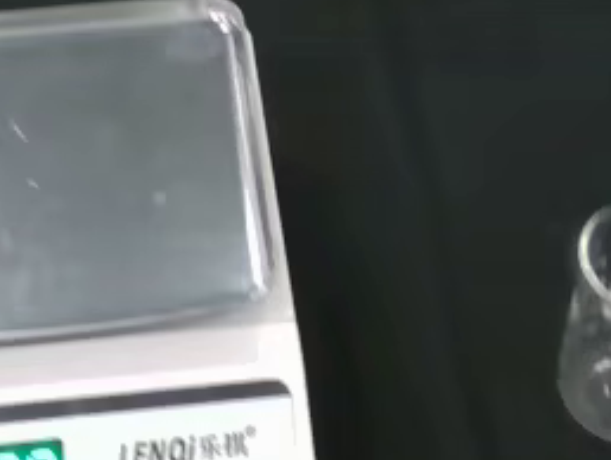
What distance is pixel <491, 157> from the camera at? 61.6 centimetres.
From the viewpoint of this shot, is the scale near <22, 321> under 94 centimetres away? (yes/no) Yes.
